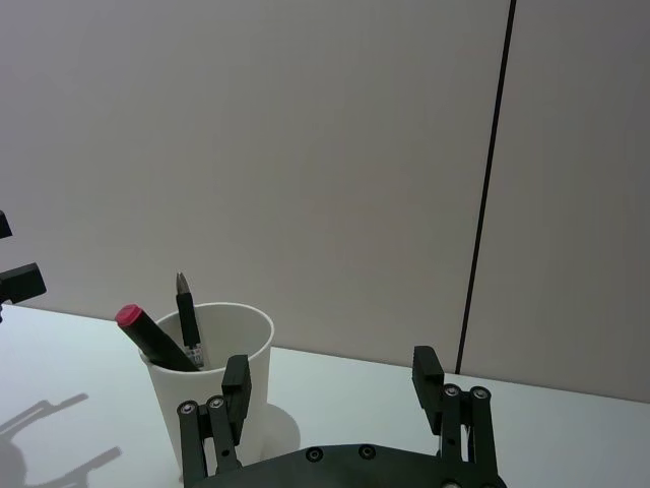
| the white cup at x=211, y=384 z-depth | 0.24 meters |
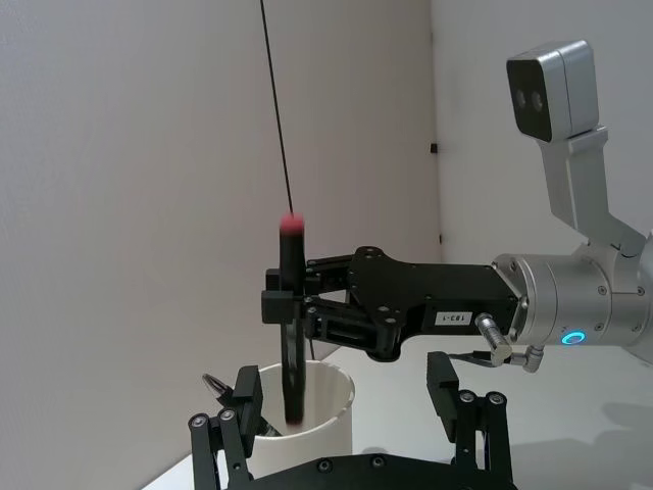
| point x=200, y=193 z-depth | 0.39 meters |
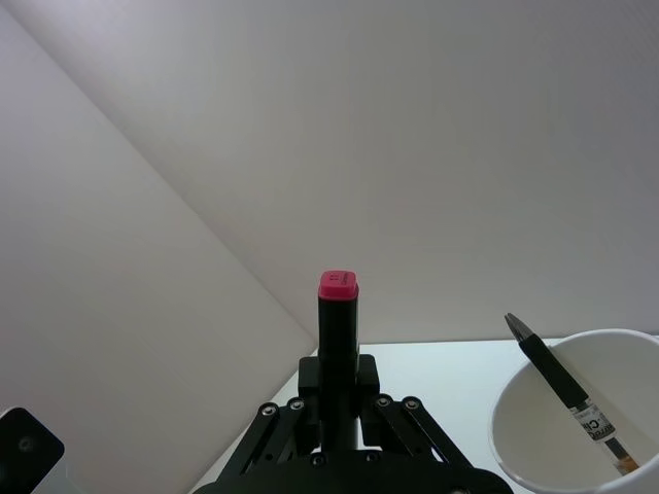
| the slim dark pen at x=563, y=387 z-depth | 0.21 meters |
